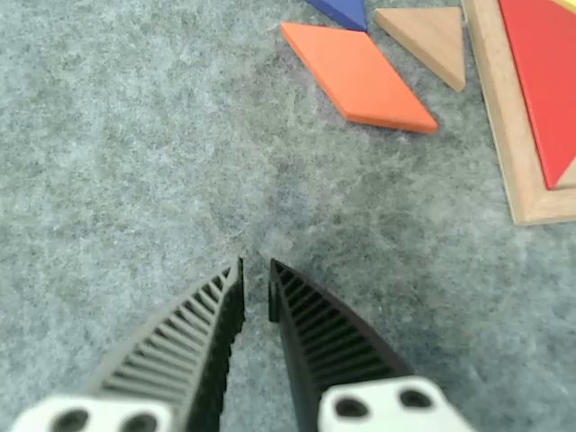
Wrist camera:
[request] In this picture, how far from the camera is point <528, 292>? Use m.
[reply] 0.139 metres
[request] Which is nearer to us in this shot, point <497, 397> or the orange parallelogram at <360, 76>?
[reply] Point <497, 397>
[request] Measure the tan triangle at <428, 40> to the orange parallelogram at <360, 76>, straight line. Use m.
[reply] 0.032 metres
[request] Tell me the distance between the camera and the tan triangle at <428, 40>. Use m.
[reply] 0.159 metres
